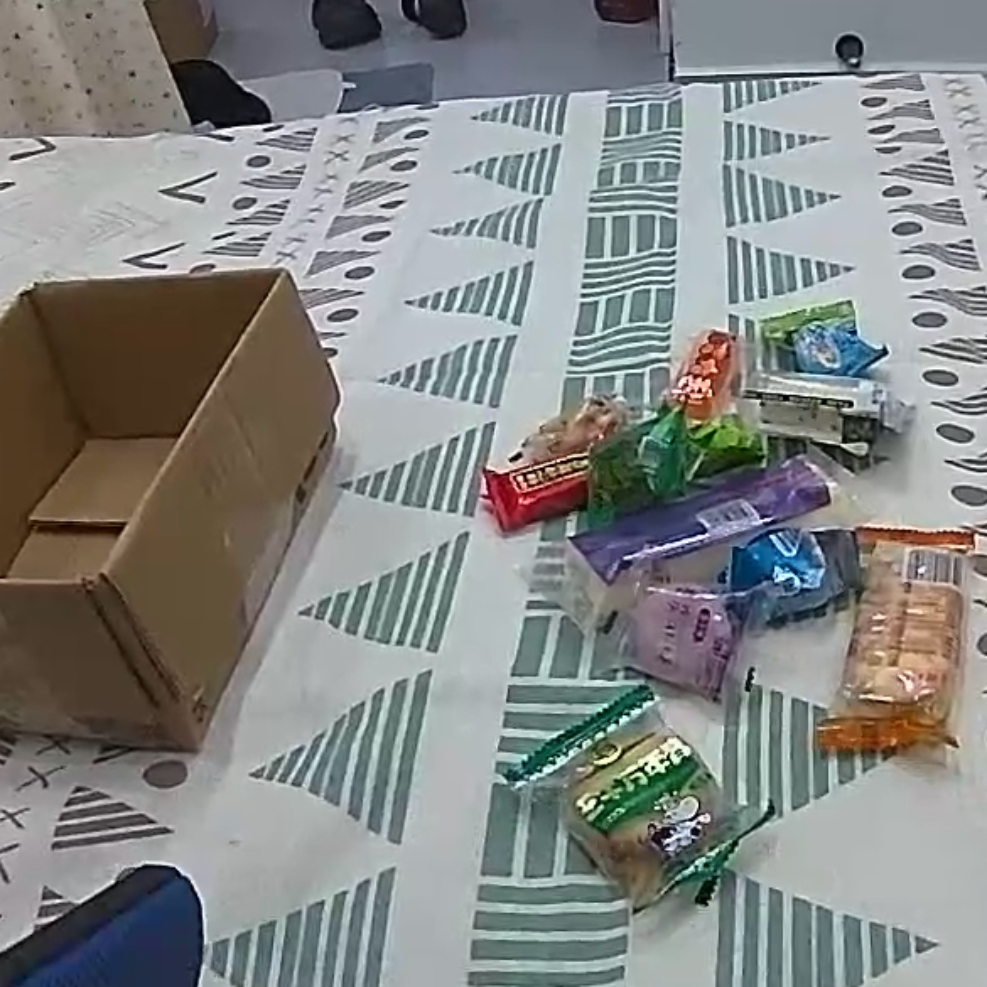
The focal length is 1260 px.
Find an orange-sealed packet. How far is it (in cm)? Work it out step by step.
Pixel: (900, 685)
Edge pixels: (852, 633), (964, 649)
Apparent size = sqrt((964 - 852)^2 + (649 - 633)^2) = 113 px
Physical size ≈ 4.2 cm
Depth = focal length * physical size / apparent size = 1260 * 4.2 / 113 = 46.8 cm
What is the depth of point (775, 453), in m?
0.569
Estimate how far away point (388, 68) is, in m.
2.115
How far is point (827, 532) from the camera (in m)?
0.492
